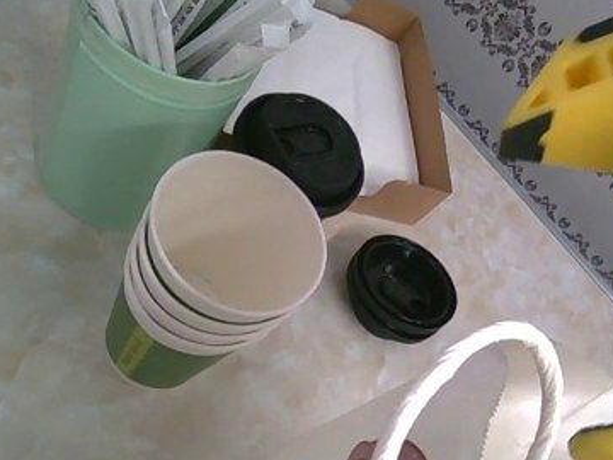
The depth of the cardboard box located at [382, 63] is 66.2 centimeters.
The z-distance from the camera to the round black lid located at [399, 288] is 53.2 centimeters.
The spot at pixel [137, 17] lies at roughly 31.9 centimeters from the camera.
